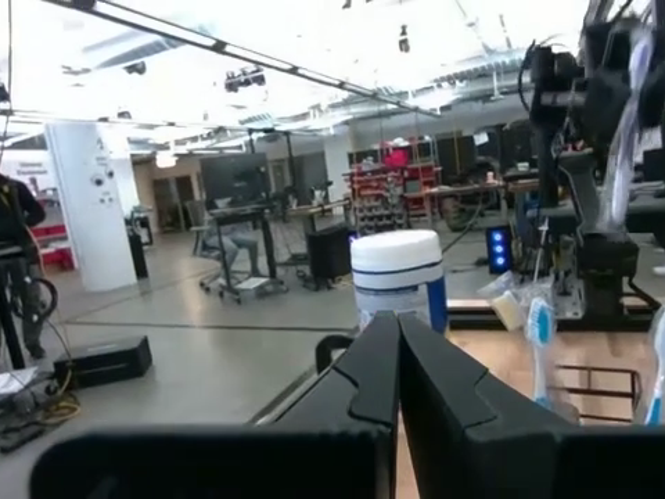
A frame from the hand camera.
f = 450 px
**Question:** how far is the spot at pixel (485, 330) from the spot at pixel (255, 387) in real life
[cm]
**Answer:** 177.5 centimeters.

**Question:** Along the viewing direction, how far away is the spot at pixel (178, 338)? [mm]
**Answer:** 3227 millimeters.

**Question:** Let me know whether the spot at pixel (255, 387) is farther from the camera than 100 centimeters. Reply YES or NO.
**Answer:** YES.

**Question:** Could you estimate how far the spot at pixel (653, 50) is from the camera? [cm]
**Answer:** 45.1 centimeters.

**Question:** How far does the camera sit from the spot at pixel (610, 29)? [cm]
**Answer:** 49.8 centimeters.

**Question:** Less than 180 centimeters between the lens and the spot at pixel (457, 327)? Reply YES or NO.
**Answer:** YES.

